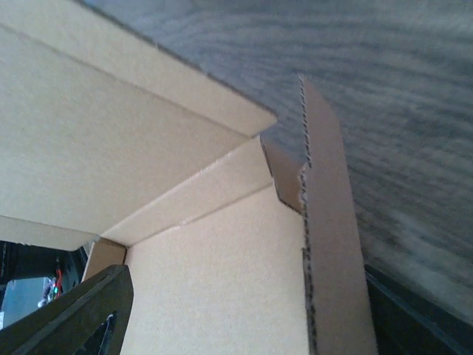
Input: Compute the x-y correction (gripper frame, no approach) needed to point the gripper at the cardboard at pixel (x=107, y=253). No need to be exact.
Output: You'd move 0.12 m to the left and 0.10 m down.
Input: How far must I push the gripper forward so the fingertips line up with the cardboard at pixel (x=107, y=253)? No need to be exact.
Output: It's 0.13 m.
